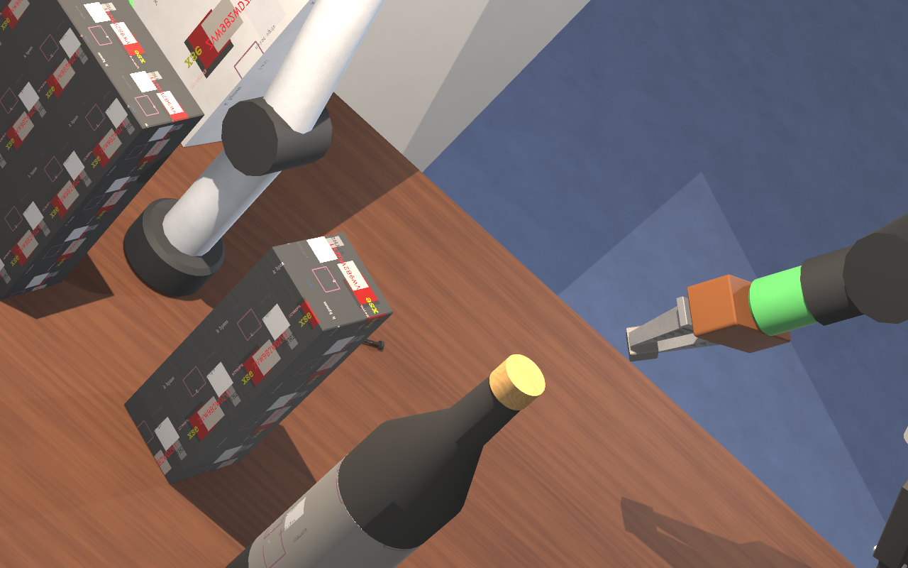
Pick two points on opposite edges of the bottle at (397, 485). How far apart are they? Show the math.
Actual size ≈ 7.4 cm
Endpoints: (359, 443), (438, 529)
Size in pixels = √((438 − 359)² + (529 − 443)²) = 117 px
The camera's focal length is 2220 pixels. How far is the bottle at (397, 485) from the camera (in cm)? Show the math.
Distance = focal length × actual size / size in pixels = 2220 × 7.4 / 117 = 140.4 cm
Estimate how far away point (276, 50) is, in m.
1.689
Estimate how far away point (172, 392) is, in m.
1.525
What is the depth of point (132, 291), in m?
1.629
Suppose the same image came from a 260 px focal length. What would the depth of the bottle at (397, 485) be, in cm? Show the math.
Distance = focal length × actual size / size in pixels = 260 × 7.4 / 117 = 16.4 cm
